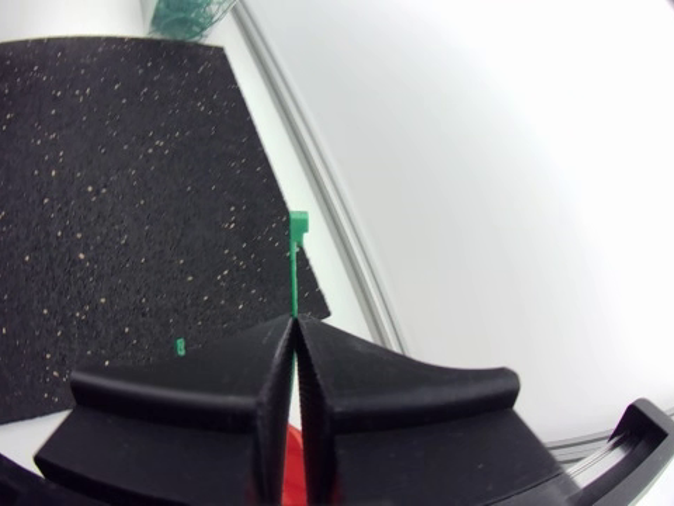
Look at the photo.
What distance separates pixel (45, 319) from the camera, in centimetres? 22.9 centimetres
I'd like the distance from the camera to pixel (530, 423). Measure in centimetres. 41.1 centimetres
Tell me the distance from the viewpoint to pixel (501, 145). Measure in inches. 15.4 inches
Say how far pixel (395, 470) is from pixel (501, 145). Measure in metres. 0.461 metres
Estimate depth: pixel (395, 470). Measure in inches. 1.3 inches
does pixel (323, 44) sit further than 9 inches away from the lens yes
